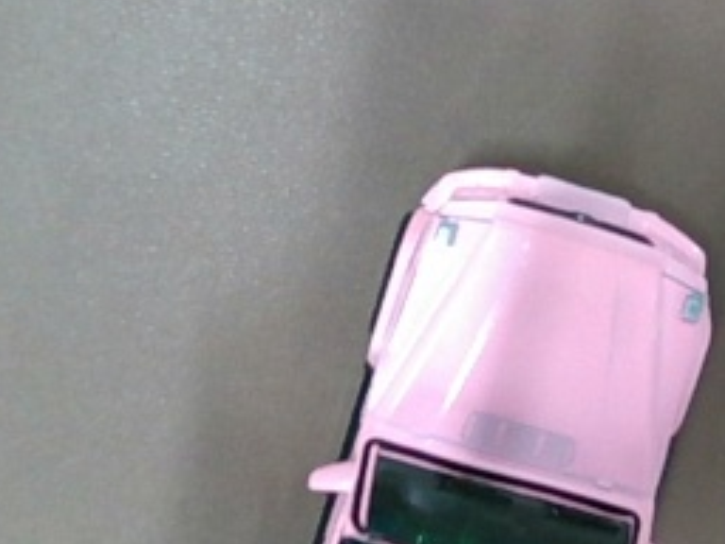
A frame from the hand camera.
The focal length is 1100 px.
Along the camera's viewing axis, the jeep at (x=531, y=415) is 0.166m out.
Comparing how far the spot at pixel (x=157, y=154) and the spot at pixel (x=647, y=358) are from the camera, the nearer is the spot at pixel (x=647, y=358).
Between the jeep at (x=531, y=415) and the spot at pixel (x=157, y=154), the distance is 0.078m.
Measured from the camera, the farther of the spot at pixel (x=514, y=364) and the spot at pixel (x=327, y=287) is the spot at pixel (x=327, y=287).
